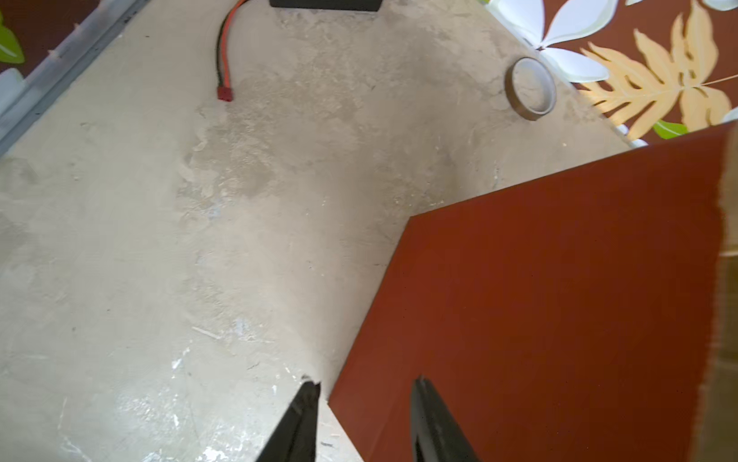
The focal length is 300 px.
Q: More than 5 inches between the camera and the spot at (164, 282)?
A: Yes
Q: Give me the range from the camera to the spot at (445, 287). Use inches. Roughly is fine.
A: 9 inches or so.
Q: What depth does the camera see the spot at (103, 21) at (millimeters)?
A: Somewhere near 320 millimeters.
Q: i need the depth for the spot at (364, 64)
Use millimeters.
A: Depth: 372 millimeters.
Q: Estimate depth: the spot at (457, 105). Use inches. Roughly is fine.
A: About 16 inches from the camera.
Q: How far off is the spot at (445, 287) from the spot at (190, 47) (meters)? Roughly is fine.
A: approx 0.33 meters
